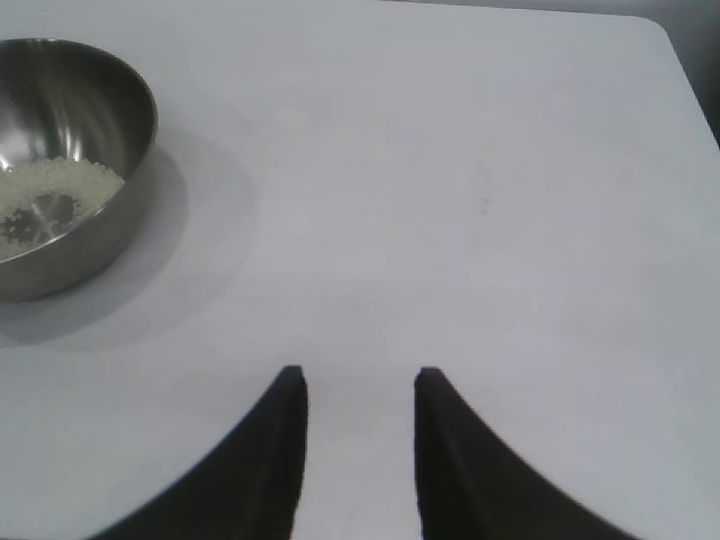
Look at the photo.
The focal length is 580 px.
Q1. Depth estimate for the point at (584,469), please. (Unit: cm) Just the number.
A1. 32.4

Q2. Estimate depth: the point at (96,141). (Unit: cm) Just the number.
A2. 45.9

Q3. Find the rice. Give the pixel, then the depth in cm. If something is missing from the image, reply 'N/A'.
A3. (51,195), 44.1 centimeters

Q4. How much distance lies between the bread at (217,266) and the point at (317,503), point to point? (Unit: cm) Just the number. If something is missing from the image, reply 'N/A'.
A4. N/A

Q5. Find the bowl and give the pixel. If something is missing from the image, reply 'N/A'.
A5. (62,163)

